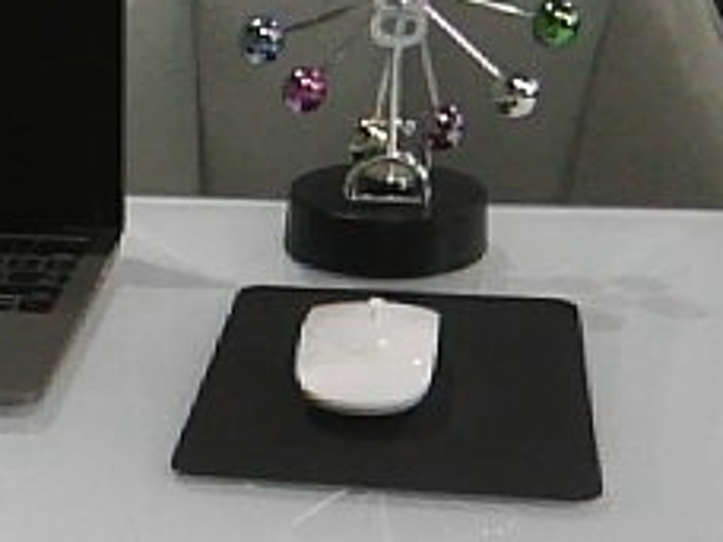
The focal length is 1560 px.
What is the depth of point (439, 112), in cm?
81.4
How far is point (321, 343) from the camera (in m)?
0.662
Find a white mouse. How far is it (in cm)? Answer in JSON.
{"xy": [366, 350], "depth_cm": 65.5}
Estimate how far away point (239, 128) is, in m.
1.035
